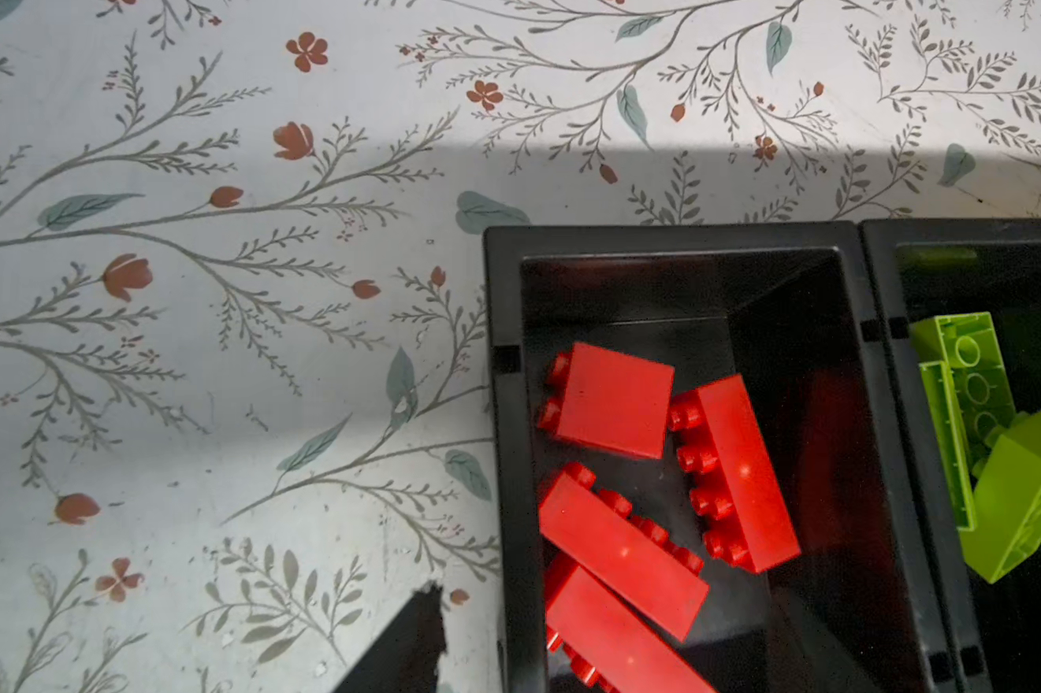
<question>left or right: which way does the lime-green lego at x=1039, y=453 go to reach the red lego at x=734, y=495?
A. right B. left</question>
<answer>B.</answer>
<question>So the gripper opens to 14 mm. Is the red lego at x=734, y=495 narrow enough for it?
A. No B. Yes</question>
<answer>A.</answer>
